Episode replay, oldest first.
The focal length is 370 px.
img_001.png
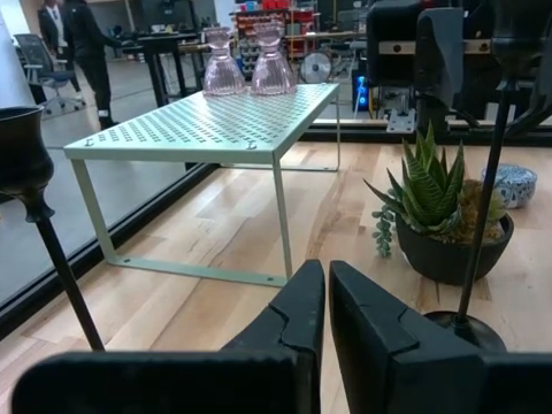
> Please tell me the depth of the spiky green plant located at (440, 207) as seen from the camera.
0.322 metres
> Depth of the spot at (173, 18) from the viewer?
3.531 metres
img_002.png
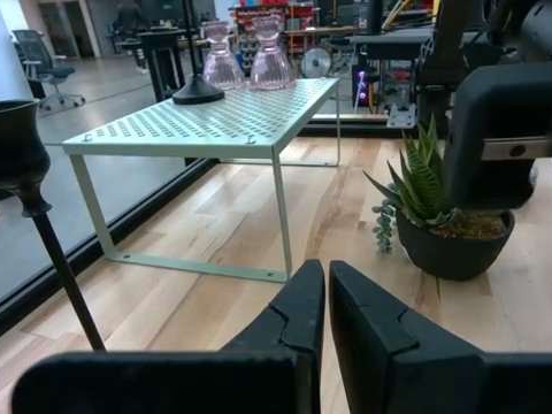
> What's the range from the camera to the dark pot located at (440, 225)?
0.330 metres
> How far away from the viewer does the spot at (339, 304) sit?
0.088 metres
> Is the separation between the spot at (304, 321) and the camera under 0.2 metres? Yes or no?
yes
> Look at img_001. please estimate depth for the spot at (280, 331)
0.064 metres
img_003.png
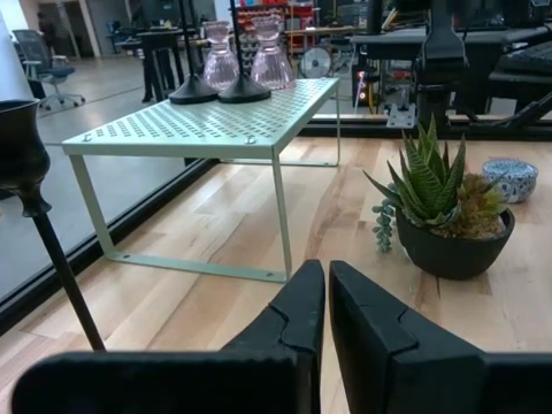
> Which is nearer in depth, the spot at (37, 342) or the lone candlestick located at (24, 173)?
the lone candlestick located at (24, 173)
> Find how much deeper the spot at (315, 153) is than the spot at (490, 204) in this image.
0.380 metres
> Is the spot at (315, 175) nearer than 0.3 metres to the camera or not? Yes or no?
no
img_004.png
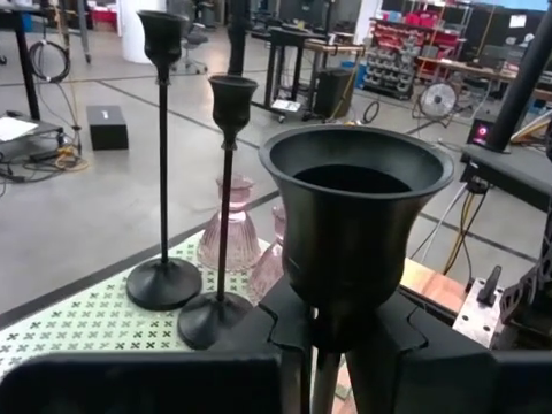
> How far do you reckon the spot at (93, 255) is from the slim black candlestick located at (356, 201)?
2.010 metres
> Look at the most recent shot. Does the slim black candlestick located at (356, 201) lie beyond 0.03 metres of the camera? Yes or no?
yes
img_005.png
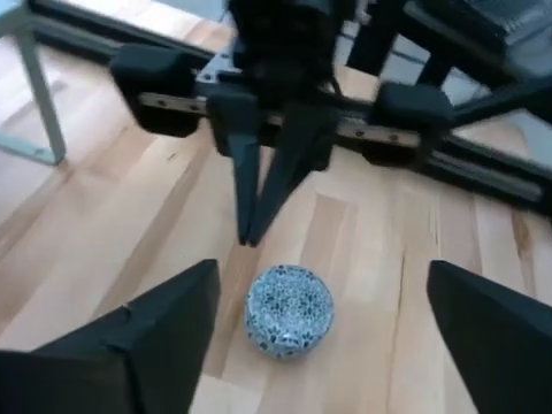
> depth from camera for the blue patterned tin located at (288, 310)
0.260 metres
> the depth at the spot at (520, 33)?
0.560 metres
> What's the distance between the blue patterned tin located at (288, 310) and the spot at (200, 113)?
0.145 metres
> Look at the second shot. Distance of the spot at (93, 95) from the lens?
3.579 metres
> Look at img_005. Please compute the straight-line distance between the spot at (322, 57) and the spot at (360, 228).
0.202 metres
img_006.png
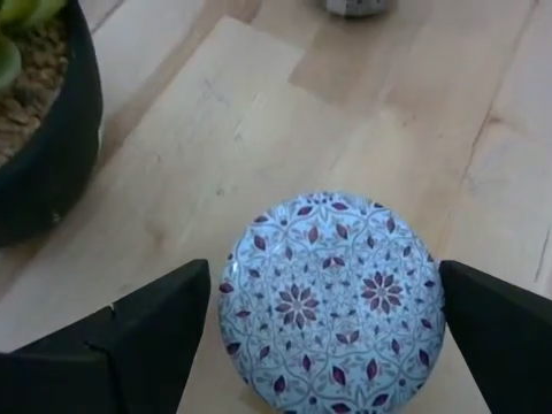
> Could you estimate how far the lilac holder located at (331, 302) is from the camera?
0.101 metres
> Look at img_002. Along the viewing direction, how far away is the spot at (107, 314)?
0.347 metres
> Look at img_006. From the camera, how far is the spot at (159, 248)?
0.144 metres
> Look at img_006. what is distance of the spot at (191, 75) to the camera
0.172 metres
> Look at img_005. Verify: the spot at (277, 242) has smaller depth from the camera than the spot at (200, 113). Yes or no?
no
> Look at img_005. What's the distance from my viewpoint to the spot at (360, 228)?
0.371 metres
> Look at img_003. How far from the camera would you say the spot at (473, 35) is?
0.969 metres
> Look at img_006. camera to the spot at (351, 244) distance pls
0.106 metres
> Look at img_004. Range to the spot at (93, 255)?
1.844 metres
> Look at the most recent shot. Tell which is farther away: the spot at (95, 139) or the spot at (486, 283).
the spot at (95, 139)
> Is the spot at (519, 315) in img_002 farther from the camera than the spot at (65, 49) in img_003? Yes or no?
no
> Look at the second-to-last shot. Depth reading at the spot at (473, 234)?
0.394 metres
